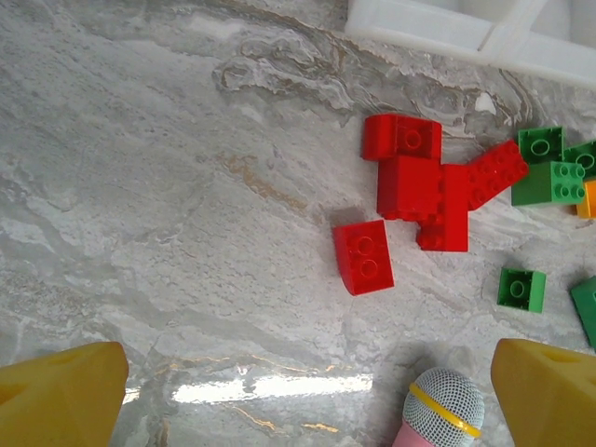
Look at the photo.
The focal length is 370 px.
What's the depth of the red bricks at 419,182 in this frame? About 25.4cm.
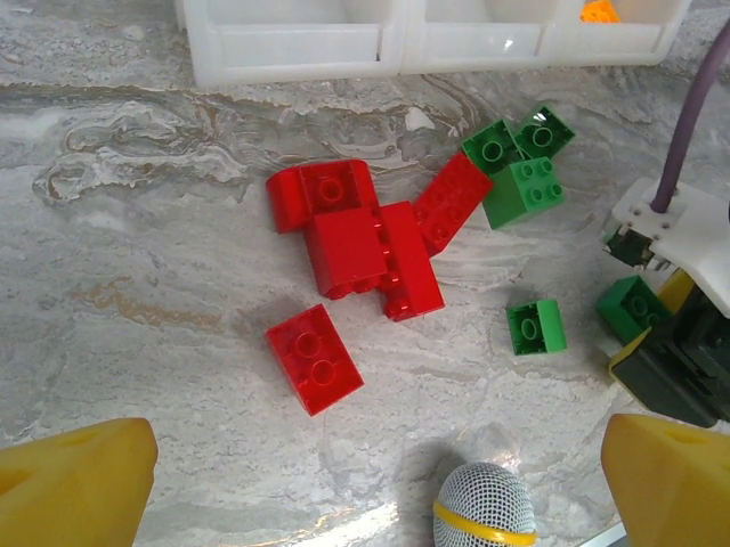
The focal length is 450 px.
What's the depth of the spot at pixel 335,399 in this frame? About 22.3cm.
